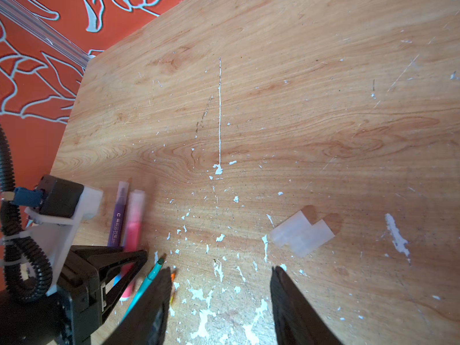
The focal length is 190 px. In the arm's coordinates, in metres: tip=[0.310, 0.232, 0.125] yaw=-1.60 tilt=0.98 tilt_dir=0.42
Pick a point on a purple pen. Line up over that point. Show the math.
Purple pen: pixel (125, 186)
Going straight down, the gripper lands at: (282, 263)
Error right in the picture ≈ -0.250 m
Error up in the picture ≈ 0.108 m
Picture right, in the arm's axes = (cos(yaw), sin(yaw)) = (cos(-1.60), sin(-1.60)) = (-0.029, -1.000)
Picture up, in the arm's axes = (-sin(yaw), cos(yaw)) = (1.000, -0.029)
Move = error right × picture right + error up × picture up = -0.250 × (-0.029, -1.000) + 0.108 × (1.000, -0.029) = (0.115, 0.247) m
Goal = tip + move = (0.310, 0.232) + (0.115, 0.247) = (0.425, 0.479) m
Distance to move = √(0.115² + 0.247²) = 0.272 m
Lined up before the move (within 0.02 m)? 0.272 ≥ 0.02, so no
